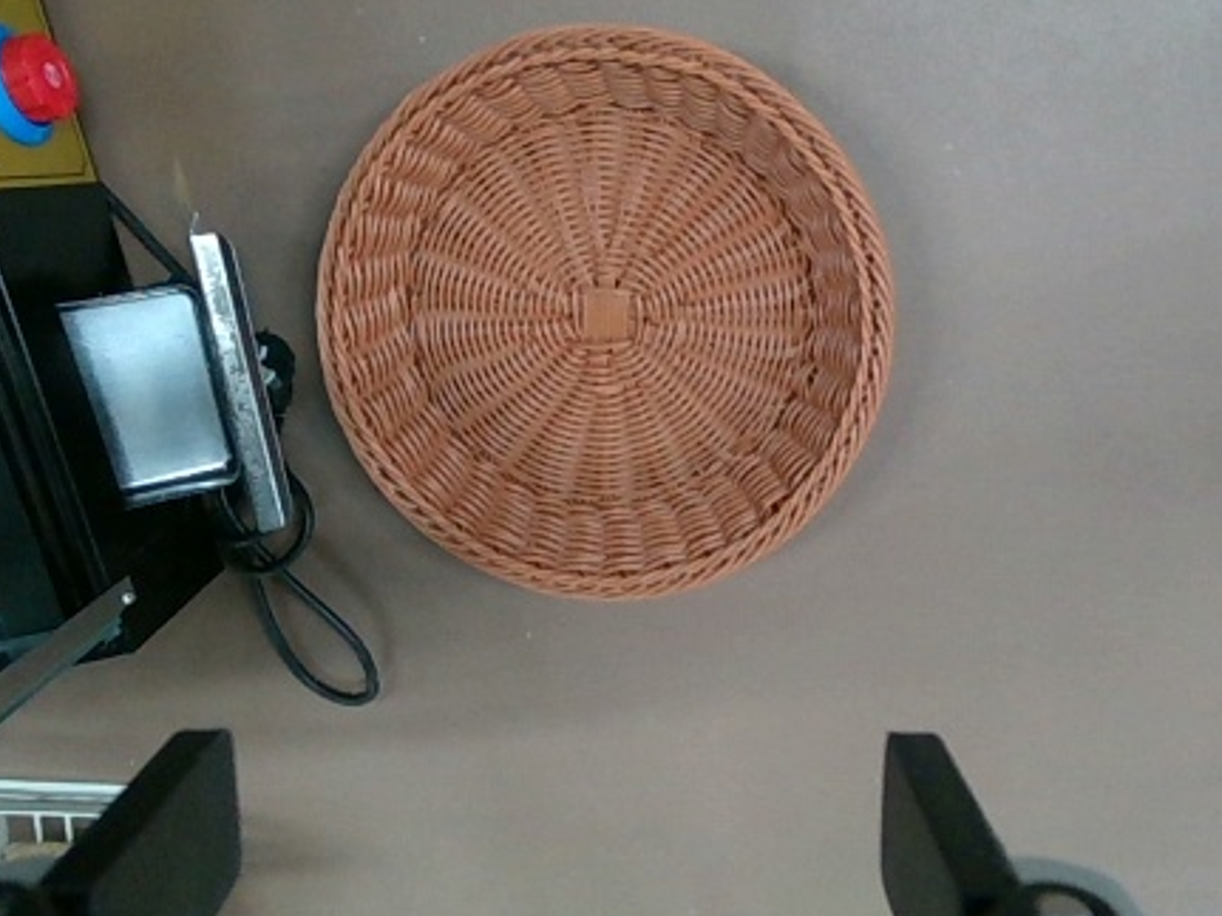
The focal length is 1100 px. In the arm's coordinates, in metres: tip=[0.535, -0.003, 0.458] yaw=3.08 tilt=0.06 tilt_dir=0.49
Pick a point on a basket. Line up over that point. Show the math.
Basket: at (608, 310)
Where the gripper would land: (665, 332)
Gap right in the image ≈ -0.030 m
Gap up in the image ≈ 0.012 m
Image right, in the arm's axes = (cos(yaw), sin(yaw)) = (cos(3.08), sin(3.08)) = (-0.998, 0.062)
Image up, in the arm's axes = (-sin(yaw), cos(yaw)) = (-0.062, -0.998)
Move = gap right × image right + gap up × image up = -0.030 × (-0.998, 0.062) + 0.012 × (-0.062, -0.998) = (0.029, -0.014) m
New position = tip + move = (0.535, -0.003) + (0.029, -0.014) = (0.564, -0.017) m
Distance to move = √(0.029² + (-0.014)²) = 0.032 m
Lined up to begin with (within 0.02 m)? 0.032 ≥ 0.02, so no
